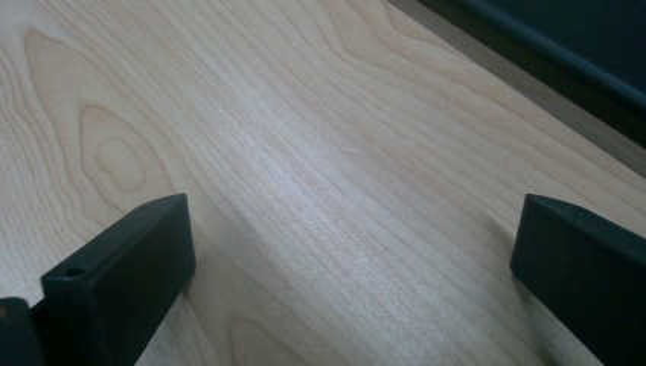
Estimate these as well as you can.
1. Which is farther out, the point at (287, 86) or the point at (438, 276)? Answer in a sentence.
In this photo, of the point at (287, 86) and the point at (438, 276), the more distant one is the point at (287, 86).
2. In terms of depth, which comes first from the camera: the point at (262, 208) or the point at (142, 105)? Answer in a sentence.
From the camera's viewpoint, the closer of the point at (262, 208) and the point at (142, 105) is the point at (262, 208).
3. From the camera, how far is the point at (241, 177)? Tell me briefly.
The point at (241, 177) sits 14 centimeters from the camera.
4. Tell me how far into the scene the point at (335, 83) sits, measured from the camera. Tell me briefly.
The point at (335, 83) sits 16 centimeters from the camera.
